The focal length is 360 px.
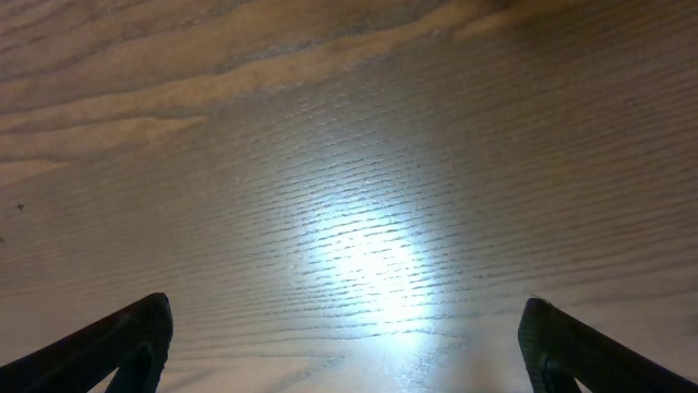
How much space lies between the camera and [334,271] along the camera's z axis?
224 mm

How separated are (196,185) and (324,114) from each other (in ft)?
0.30

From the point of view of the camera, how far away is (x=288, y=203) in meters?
0.21

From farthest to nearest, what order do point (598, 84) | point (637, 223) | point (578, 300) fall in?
point (578, 300)
point (637, 223)
point (598, 84)

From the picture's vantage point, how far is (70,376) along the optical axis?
62mm

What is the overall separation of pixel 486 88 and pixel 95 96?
217 mm

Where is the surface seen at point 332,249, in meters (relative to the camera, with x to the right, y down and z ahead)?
(-0.008, 0.033, 0.218)

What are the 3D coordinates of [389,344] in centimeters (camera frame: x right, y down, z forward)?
(3.0, 10.1, 23.9)

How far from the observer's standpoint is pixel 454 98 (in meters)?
0.18

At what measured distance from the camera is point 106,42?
0.19 meters

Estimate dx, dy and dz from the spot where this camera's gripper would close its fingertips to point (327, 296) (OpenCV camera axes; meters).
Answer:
(-0.012, 0.032, 0.137)

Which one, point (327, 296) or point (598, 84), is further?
point (327, 296)

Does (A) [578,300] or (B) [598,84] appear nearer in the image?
(B) [598,84]

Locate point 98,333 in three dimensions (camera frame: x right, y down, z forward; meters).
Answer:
(-0.049, 0.028, 0.070)

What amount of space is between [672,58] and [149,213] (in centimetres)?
29.1

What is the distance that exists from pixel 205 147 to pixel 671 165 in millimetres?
244

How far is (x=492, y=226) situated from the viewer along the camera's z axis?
0.20m

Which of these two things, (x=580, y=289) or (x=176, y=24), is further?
(x=580, y=289)

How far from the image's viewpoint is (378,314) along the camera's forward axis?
0.23 meters

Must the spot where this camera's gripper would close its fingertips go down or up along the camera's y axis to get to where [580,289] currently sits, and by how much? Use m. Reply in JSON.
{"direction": "down", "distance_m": 0.020}

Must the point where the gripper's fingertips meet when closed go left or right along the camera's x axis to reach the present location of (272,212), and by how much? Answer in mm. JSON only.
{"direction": "left", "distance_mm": 44}

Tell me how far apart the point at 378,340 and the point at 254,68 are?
18.6 centimetres

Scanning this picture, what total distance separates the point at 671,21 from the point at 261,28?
0.607 feet

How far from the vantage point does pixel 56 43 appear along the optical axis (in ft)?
0.64

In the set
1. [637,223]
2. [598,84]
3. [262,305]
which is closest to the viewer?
[598,84]

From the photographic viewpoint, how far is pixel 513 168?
184mm

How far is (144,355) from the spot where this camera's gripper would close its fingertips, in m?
0.05
